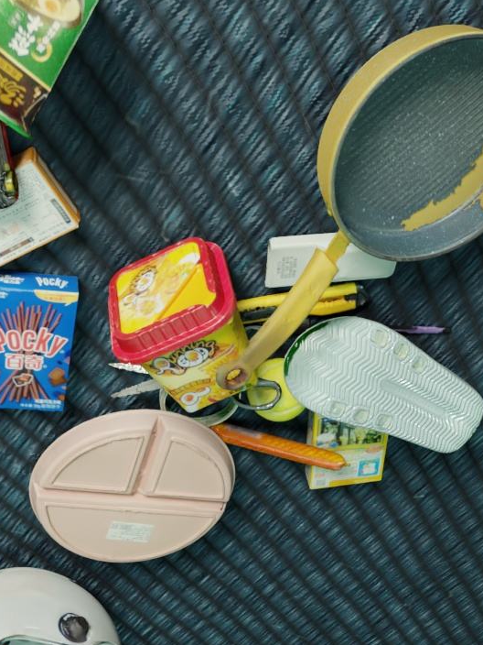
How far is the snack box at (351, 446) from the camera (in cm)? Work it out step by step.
Edges: (307, 443), (387, 443)
Physical span: about 9.1 cm
Apparent span = 387 - 307 = 80 px
Focal length: about 840 px
Distance from the camera = focal length * physical span / apparent span = 840 * 9.1 / 80 = 95.5 cm
